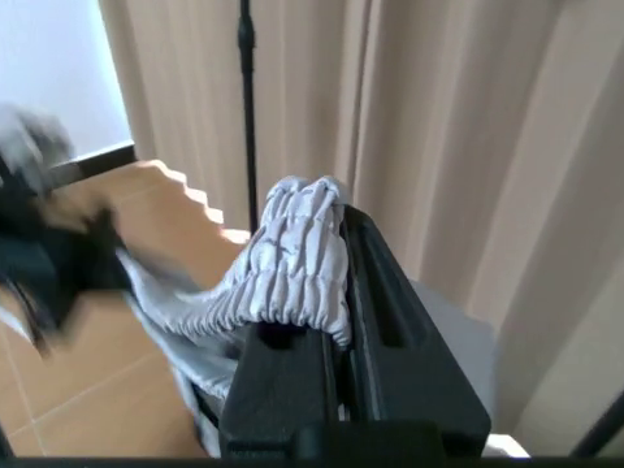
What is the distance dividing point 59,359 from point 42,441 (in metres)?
0.231

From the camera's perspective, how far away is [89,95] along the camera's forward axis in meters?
1.821

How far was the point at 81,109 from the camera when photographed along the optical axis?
6.041 ft

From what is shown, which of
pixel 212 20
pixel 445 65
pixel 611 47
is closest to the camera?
pixel 611 47

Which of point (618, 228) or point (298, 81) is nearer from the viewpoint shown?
point (618, 228)

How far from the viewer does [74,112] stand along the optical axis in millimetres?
1833

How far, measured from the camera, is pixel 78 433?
1.001m

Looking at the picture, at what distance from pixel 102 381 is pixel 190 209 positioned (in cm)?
68.8

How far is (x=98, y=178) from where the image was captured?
1.783m

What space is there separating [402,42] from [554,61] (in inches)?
8.44

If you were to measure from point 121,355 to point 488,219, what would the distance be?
997 mm

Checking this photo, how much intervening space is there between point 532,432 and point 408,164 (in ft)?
2.152

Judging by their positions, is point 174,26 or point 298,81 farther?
point 174,26

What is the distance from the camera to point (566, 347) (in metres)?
0.783

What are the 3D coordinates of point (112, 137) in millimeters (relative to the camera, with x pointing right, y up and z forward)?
(-943, 459, 1976)

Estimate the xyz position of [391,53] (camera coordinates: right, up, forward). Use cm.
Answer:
(12.6, 28.3, 67.3)

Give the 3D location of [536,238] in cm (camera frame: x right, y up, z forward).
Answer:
(38.2, -0.8, 73.7)

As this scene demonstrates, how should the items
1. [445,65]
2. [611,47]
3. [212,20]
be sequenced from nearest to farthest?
[611,47] < [445,65] < [212,20]

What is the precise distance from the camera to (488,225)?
2.467 ft

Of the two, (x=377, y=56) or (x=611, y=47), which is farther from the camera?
(x=377, y=56)

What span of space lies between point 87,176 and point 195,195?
648 millimetres

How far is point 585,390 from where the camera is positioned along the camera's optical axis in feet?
2.592

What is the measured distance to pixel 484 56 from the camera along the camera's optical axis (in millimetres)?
636
